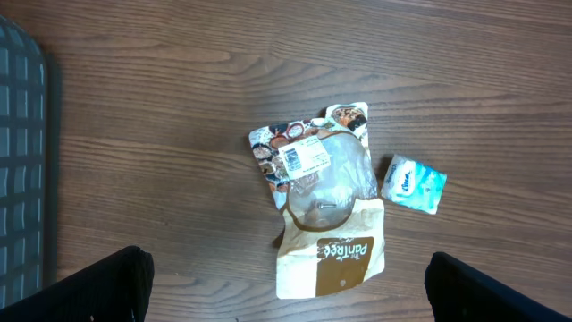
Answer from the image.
Distance of the tan pouch at pixel <335, 255> from camera < 0.7 meters? (Y/N) -> Y
how much behind pixel <144, 285> is pixel <29, 233>
(in metres) No need to be exact. Reply in plain English. -> The difference in camera distance, pixel <29, 233> minus pixel <144, 285>, is 0.20 meters.
Does the small teal packet at pixel <413, 182> lie beyond 0.8 meters of the camera? (Y/N) -> N
